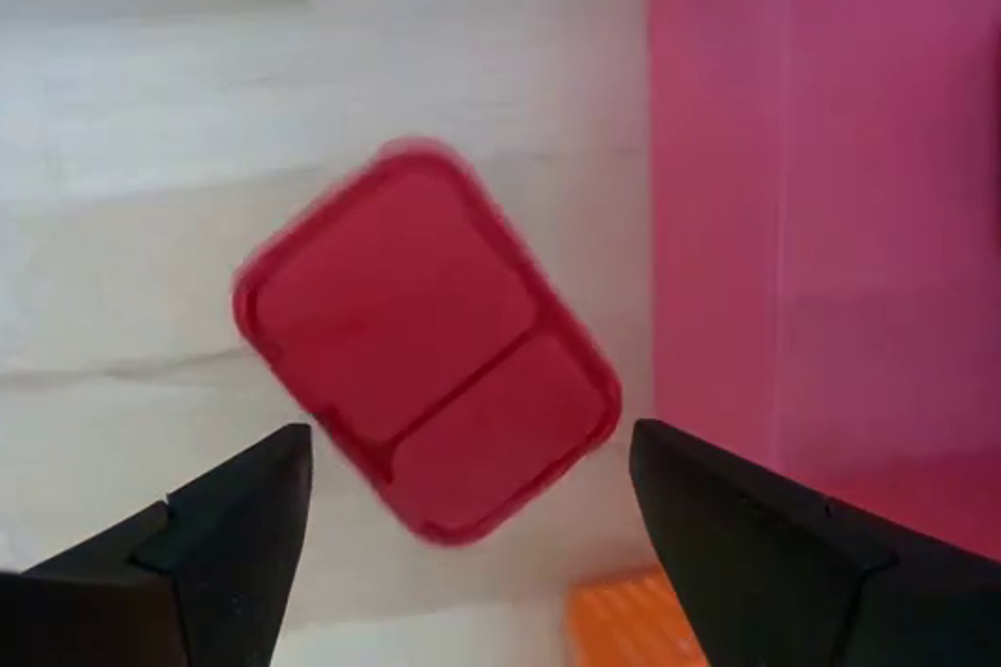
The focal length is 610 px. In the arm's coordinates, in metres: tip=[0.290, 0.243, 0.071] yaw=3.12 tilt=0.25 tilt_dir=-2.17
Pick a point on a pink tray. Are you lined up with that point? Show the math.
Pink tray: pixel (820, 217)
Where the gripper would land: (468, 443)
Offset right in the picture: about 0.126 m
Offset up in the picture: about 0.045 m
Picture right, in the arm's axes = (cos(yaw), sin(yaw)) = (cos(3.12), sin(3.12)) = (-1.000, 0.022)
Picture up, in the arm's axes = (-sin(yaw), cos(yaw)) = (-0.022, -1.000)
Move = offset right * picture right + offset up * picture up = 0.126 * (-1.000, 0.022) + 0.045 * (-0.022, -1.000) = (-0.127, -0.042) m
New position = tip + move = (0.290, 0.243) + (-0.127, -0.042) = (0.163, 0.201) m
Length of the move = sqrt((-0.127)^2 + (-0.042)^2) = 0.134 m
Lined up (within 0.02 m)? 0.134 >= 0.02, so no
